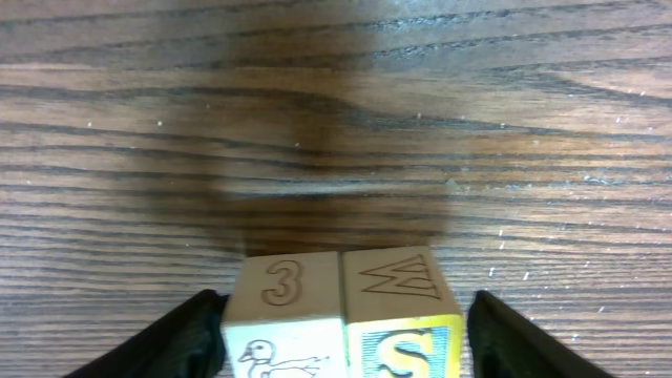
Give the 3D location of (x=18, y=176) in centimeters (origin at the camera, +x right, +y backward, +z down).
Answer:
(-9.3, -9.8, -0.4)

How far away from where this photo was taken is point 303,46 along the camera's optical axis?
0.087m

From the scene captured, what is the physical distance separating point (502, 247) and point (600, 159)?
39mm

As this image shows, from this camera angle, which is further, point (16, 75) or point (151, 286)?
point (151, 286)

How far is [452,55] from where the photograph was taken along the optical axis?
0.088 meters

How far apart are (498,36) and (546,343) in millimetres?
72

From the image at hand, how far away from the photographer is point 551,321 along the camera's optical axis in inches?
4.98

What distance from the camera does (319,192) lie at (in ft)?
0.337

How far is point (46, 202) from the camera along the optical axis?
101 millimetres

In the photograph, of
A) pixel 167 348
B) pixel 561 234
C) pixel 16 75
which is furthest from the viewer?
pixel 561 234

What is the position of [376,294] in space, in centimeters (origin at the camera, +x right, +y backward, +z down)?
(1.1, -9.3, 2.9)

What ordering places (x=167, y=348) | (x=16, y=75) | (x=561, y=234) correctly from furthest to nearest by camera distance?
(x=561, y=234)
(x=16, y=75)
(x=167, y=348)

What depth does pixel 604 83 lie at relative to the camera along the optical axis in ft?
0.302

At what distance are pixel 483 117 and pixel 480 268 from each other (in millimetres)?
52

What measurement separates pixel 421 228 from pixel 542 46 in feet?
0.197

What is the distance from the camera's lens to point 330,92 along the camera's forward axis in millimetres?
91

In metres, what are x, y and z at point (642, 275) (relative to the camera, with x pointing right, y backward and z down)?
(0.107, -0.119, 0.030)

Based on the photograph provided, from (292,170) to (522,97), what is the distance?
0.067 metres

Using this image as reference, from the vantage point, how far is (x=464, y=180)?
0.102m

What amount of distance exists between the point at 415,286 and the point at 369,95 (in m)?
0.054

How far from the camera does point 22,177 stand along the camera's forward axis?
3.87 inches

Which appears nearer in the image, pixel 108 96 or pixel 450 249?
pixel 108 96
